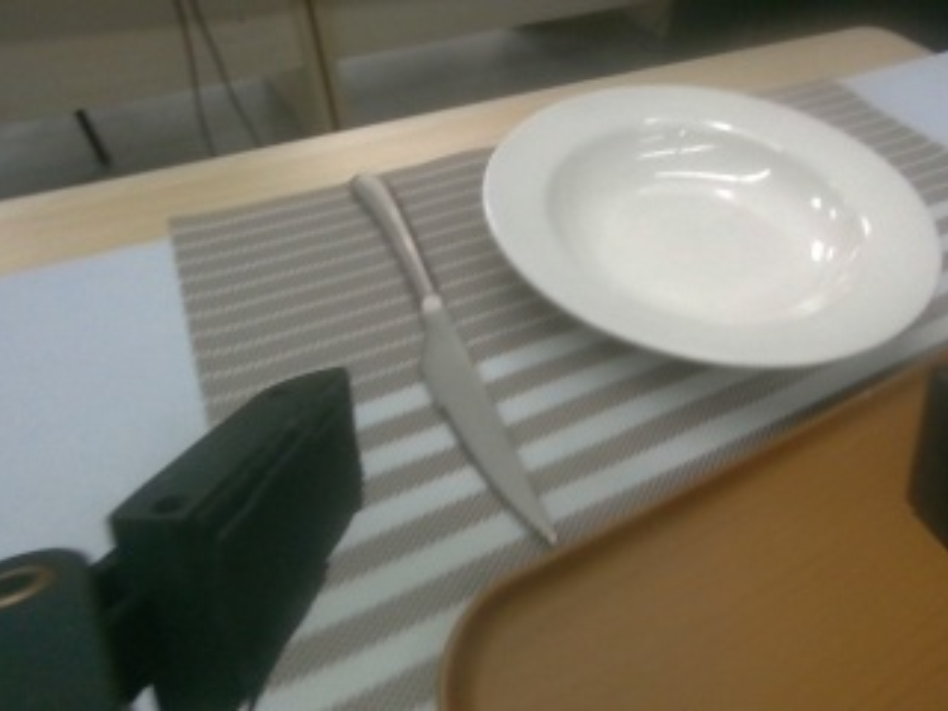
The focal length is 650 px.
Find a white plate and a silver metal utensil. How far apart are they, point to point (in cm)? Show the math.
White plate: pixel (700, 217), depth: about 33.5 cm
Silver metal utensil: pixel (448, 365), depth: about 26.5 cm
Offset in the image plane: about 14.0 cm
Depth offset = 33.5 - 26.5 = 7.0 cm
Straight-line distance = sqrt(offset in the image plane^2 + depth offset^2) = sqrt(14.0^2 + 7.0^2) = 15.7 cm
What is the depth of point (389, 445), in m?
0.24
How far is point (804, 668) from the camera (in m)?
0.19
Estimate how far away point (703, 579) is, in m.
0.21
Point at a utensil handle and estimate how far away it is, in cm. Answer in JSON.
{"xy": [368, 188], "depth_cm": 33.6}
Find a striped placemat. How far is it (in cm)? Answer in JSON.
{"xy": [626, 419], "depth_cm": 25.6}
